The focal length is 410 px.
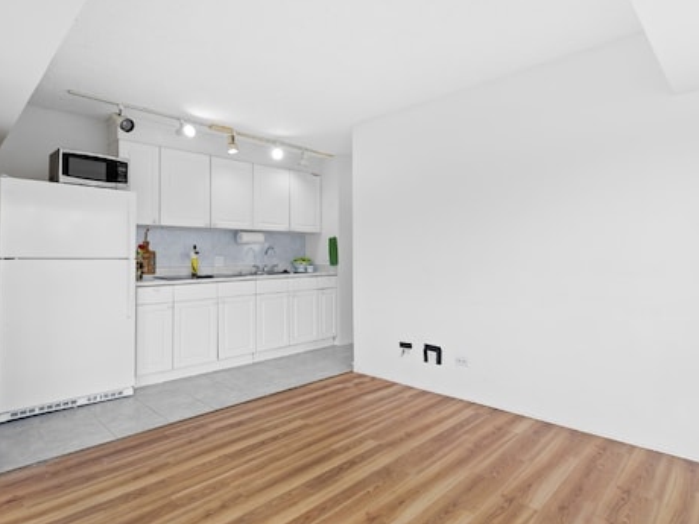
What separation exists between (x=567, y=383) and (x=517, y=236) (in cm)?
110

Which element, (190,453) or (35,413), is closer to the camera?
(190,453)

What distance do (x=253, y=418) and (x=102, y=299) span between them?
1615mm

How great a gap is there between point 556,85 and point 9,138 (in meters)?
4.63

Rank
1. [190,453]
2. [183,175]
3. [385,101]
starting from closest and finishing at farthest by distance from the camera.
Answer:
[190,453] < [385,101] < [183,175]

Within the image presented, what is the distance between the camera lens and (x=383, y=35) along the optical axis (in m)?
2.57

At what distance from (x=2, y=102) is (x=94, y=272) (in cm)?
135

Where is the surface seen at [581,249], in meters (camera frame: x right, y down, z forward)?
(1.59, -0.08, 2.79)

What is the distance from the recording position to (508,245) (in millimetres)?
3166

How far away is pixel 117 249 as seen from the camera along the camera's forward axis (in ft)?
11.7

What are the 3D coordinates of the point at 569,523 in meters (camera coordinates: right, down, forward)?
(0.99, 1.18, 1.85)

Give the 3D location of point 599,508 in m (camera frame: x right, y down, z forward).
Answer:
(1.20, 1.17, 1.96)

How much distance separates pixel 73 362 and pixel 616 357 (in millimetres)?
3978

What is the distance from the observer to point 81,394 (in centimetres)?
340

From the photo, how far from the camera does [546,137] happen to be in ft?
9.68

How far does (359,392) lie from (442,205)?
70.9 inches

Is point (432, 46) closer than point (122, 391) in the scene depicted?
Yes

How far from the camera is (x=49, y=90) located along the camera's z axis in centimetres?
348

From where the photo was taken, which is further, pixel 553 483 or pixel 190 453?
pixel 190 453

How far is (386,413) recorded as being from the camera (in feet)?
10.4

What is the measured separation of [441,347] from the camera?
3.61m

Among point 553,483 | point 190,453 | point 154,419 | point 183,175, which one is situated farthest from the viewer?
point 183,175

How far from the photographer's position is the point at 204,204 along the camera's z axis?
15.0 ft
